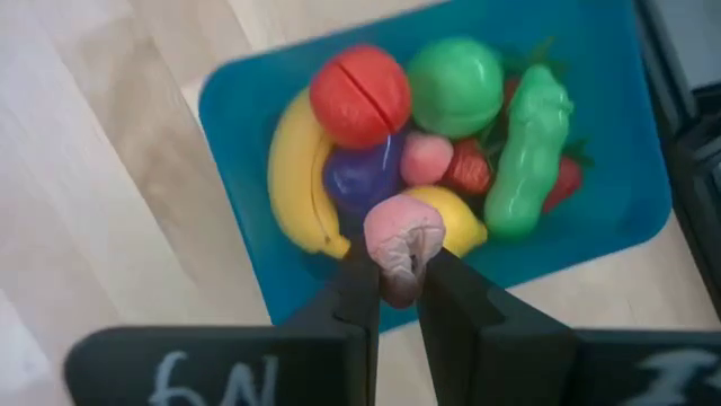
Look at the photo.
Question: For a robot that picked up the yellow banana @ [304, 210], which way would it carry it to reach the red strawberry @ [466, 176], left or right in the frame? Format: JSON
Answer: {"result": "right"}

Question: Is the red strawberry @ [466, 176] skinnier than 32 mm? Format: JSON
Answer: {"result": true}

